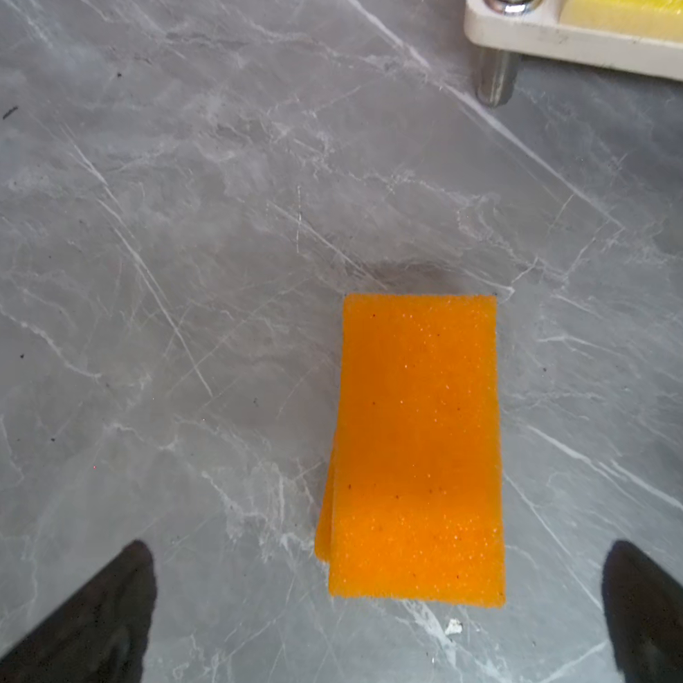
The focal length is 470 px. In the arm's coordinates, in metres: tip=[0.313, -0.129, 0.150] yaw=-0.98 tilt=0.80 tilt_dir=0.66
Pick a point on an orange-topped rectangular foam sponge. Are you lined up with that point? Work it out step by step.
Orange-topped rectangular foam sponge: pixel (417, 461)
Where the gripper would land if it went straight down: (393, 527)
Gap right in the picture: about 0.011 m
Gap up in the picture: about 0.023 m
Picture right, in the arm's axes = (cos(yaw), sin(yaw)) = (cos(-0.98), sin(-0.98)) = (0.557, -0.830)
Picture up, in the arm's axes = (-sin(yaw), cos(yaw)) = (0.830, 0.557)
Move = gap right * picture right + gap up * picture up = 0.011 * (0.557, -0.830) + 0.023 * (0.830, 0.557) = (0.025, 0.004) m
Target = tip + move = (0.313, -0.129) + (0.025, 0.004) = (0.338, -0.125) m
Length of the move = sqrt(0.025^2 + 0.004^2) = 0.025 m
Lined up (within 0.02 m)? 0.025 >= 0.02, so no
